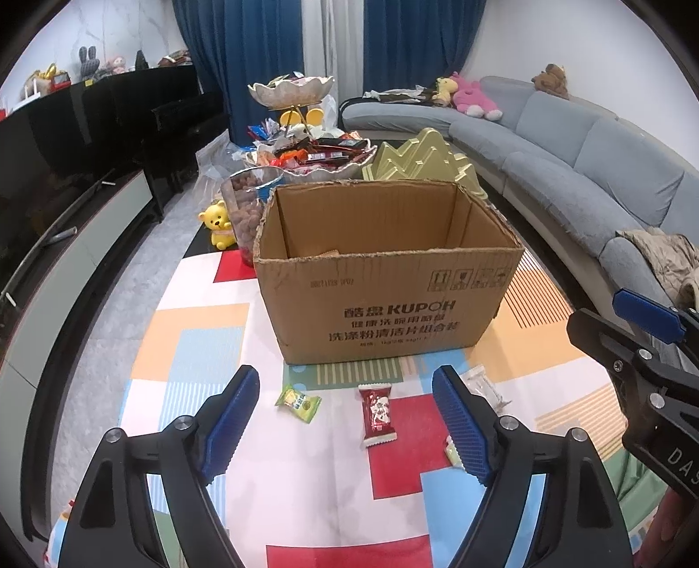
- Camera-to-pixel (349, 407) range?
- ~26.0 centimetres
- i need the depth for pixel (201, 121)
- ~161.4 centimetres
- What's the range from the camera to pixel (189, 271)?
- ~42.2 centimetres
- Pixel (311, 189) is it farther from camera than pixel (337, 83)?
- No
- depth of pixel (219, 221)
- ~42.9 centimetres
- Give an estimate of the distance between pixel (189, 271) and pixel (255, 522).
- ~40.6 centimetres
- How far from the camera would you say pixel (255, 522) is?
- ~16.6 centimetres
